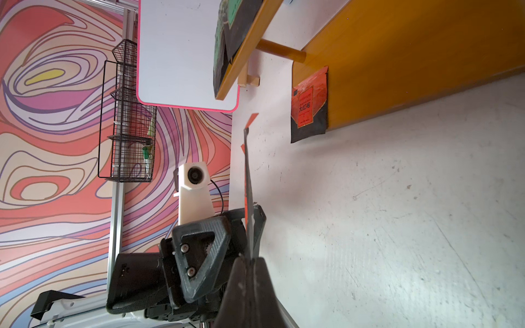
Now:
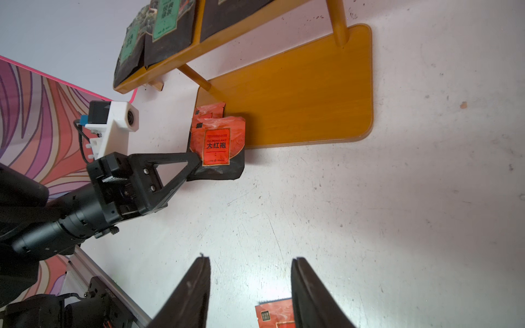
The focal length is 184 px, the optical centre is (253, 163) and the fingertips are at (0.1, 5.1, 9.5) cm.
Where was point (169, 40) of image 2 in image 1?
[242, 12]
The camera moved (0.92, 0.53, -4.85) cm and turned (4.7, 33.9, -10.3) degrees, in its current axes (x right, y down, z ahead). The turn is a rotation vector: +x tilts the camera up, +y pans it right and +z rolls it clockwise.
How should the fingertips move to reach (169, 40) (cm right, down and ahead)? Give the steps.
Match in image 1: (242, 12)
Lens distortion: small
With the camera's turn undone = (242, 12) rotated by (-4.7, -33.9, 10.3) degrees = (153, 1)
Parallax in y = 1 - 40 = -39 px
Pixels from centre = 1 - 163 = -162 px
Depth = (focal length * move down - pixels from centre * move ahead) / parallax = (184 * 0.53 - (-162) * (-4.85)) / (-39) = (97.52 - 785.7) / (-39) = -688.18 / (-39) = 17.6 cm
Right of the camera: about -8.1 cm
Down from the camera: about -11.1 cm
From the fingertips = (right, down, depth) - fingertips = (-8.1, -11.1, 17.6) - (0.1, 5.1, 9.5) = (-8.2, -16.2, 8.1) cm
Between the fingers? no
